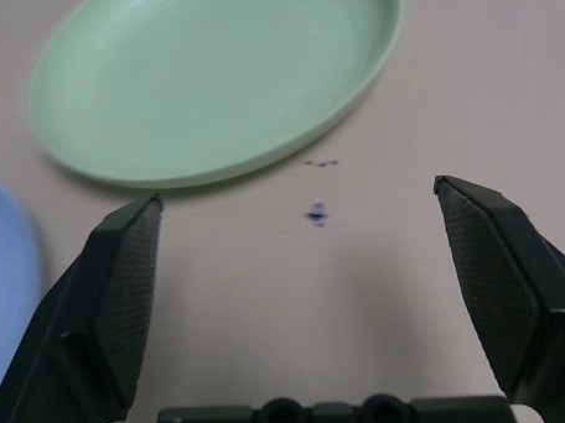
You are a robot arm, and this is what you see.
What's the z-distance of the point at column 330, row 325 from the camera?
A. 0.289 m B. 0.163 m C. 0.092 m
B. 0.163 m
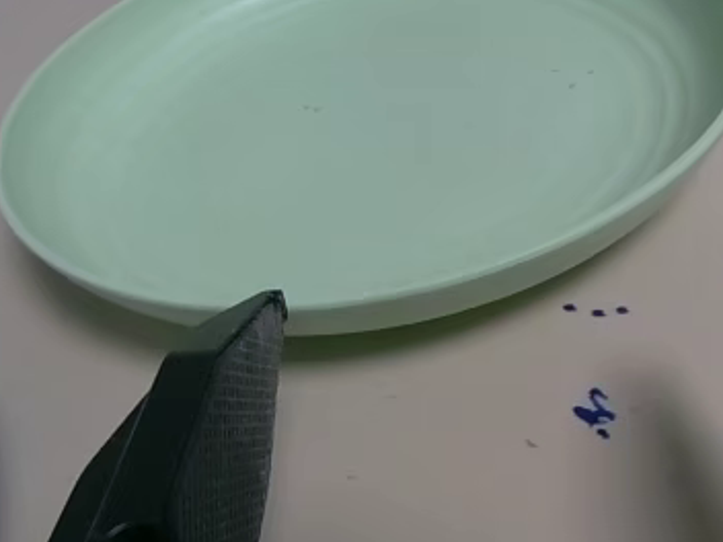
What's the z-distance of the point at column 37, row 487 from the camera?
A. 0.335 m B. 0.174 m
B. 0.174 m
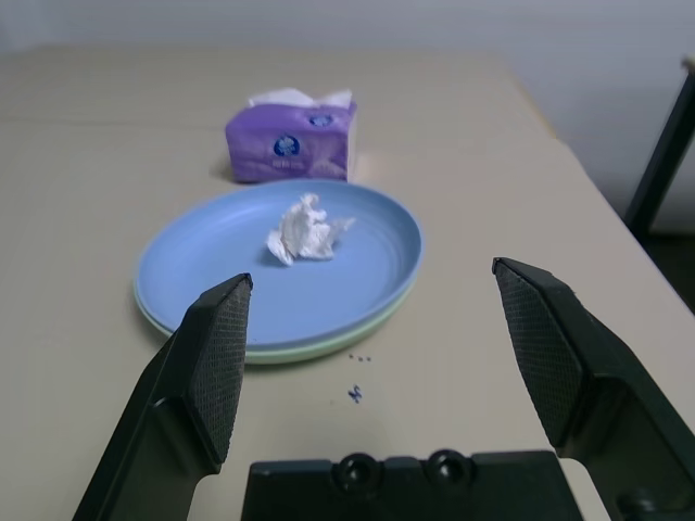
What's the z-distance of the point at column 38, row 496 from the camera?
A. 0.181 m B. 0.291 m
A. 0.181 m
